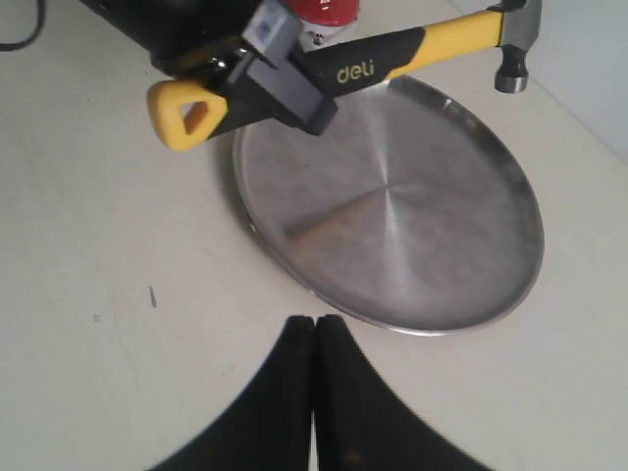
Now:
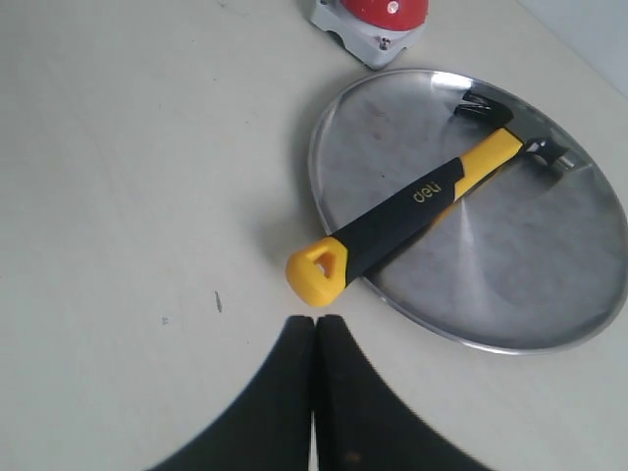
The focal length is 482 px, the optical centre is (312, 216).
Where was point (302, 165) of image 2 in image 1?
[228, 159]
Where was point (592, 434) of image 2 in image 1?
[507, 406]
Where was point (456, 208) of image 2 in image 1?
[381, 198]
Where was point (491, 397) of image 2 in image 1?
[414, 378]
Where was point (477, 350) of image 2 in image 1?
[401, 334]
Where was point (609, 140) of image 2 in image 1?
[524, 130]
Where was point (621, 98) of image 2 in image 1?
[535, 90]
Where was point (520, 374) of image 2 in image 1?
[441, 354]
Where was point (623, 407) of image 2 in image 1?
[536, 380]
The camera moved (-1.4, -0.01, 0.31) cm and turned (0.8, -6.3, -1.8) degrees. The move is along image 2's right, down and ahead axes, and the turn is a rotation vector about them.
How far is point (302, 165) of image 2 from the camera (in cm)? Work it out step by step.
Match in image 1: (228, 159)
Lens distortion: small
Corrected for the turn = (228, 159) rotated by (-0.8, 6.3, 1.8) degrees = (284, 165)
Disparity in x = 284 - 302 = -18 px
Pixels from centre = 284 - 312 = -28 px
Depth = (focal length * move right - pixels from centre * move ahead) / disparity = (482 * (-1.4) - (-28) * 0.31) / (-18) = (-674.8 - (-8.68)) / (-18) = -666.12 / (-18) = 37.0 cm
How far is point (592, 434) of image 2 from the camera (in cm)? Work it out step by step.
Match in image 1: (507, 406)
Lens distortion: small
Corrected for the turn = (507, 406) rotated by (-0.8, 6.3, 1.8) degrees = (567, 431)
Disparity in x = 567 - 592 = -25 px
Pixels from centre = 567 - 312 = 255 px
Depth = (focal length * move right - pixels from centre * move ahead) / disparity = (482 * (-1.4) - 255 * 0.31) / (-25) = (-674.8 - 79.05) / (-25) = -753.85 / (-25) = 30.2 cm
